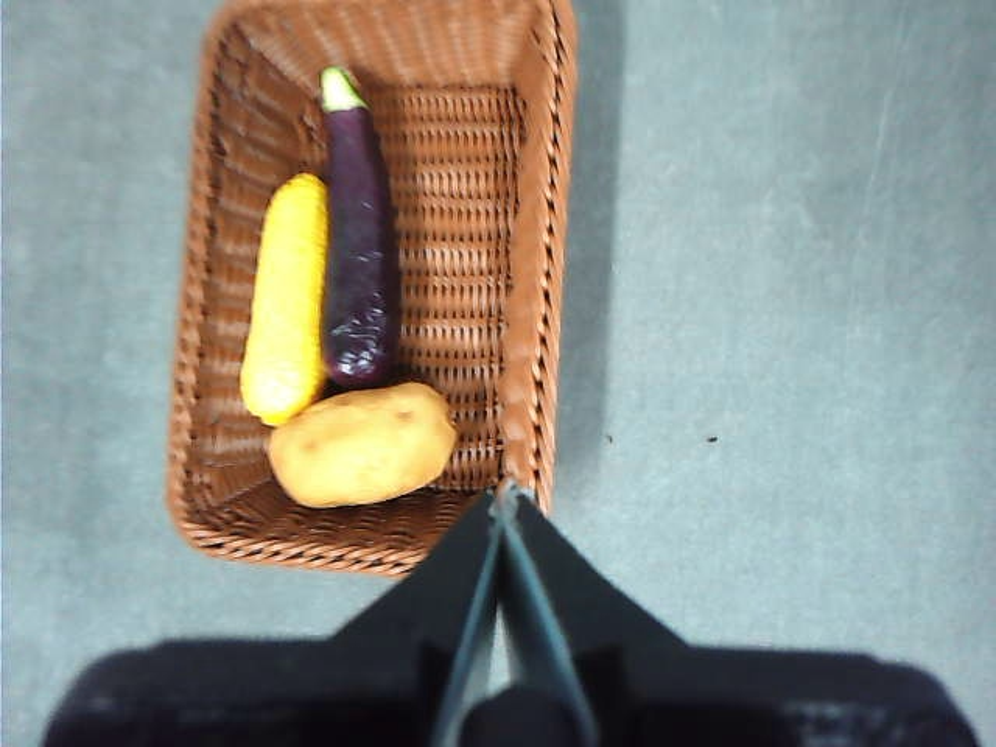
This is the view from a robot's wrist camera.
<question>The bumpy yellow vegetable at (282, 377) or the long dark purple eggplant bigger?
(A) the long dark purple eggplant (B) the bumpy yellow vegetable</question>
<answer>(A) the long dark purple eggplant</answer>
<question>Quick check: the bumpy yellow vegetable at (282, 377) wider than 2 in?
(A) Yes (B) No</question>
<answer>(B) No</answer>
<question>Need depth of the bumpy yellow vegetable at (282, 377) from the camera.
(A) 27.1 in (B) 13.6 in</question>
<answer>(B) 13.6 in</answer>
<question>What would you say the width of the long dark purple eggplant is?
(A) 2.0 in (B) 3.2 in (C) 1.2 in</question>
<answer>(C) 1.2 in</answer>
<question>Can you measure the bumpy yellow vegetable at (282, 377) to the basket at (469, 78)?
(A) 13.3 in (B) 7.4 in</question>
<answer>(B) 7.4 in</answer>
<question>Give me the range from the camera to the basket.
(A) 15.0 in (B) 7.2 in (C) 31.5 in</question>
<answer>(A) 15.0 in</answer>
